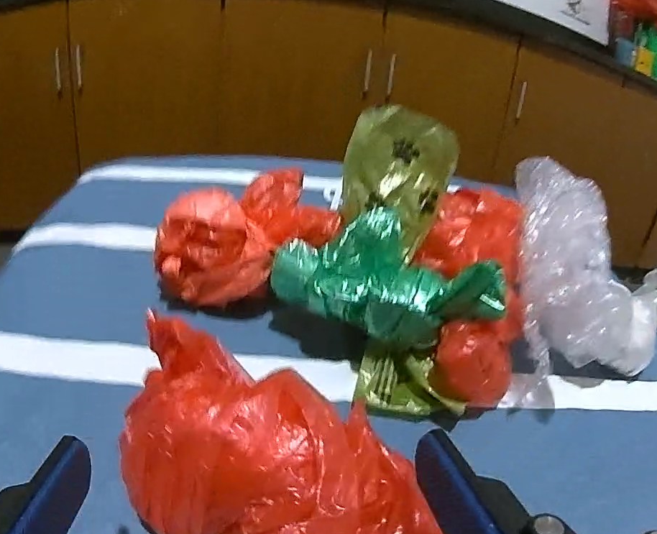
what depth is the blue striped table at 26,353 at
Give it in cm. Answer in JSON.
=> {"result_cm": 19.9}
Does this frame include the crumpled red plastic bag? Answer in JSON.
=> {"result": true}
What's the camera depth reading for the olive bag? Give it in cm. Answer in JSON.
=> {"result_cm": 24.5}
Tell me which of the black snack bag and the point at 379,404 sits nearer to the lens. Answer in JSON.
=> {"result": null}
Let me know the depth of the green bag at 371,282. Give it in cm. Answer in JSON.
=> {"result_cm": 21.3}
